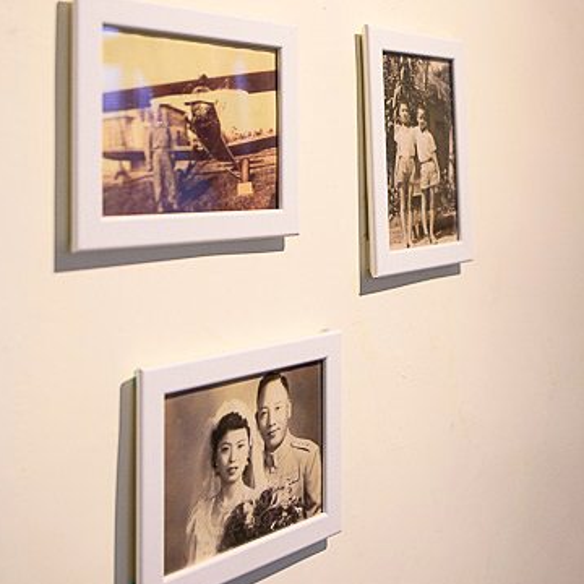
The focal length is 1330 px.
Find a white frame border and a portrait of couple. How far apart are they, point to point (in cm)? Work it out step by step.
White frame border: at (156, 471), depth ≈ 89.9 cm
Portrait of couple: at (242, 461), depth ≈ 97.0 cm
Difference in the image plane ≈ 4.9 cm
Depth difference = 97.0 - 89.9 = 7.1 cm
Distance = sqrt(difference in the image plane^2 + depth difference^2) = sqrt(4.9^2 + 7.1^2) = 8.6 cm
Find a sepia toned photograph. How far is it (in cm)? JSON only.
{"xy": [234, 466], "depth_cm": 96.1}
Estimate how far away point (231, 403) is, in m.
0.957
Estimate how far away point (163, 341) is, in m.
0.922
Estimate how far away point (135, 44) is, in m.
0.897
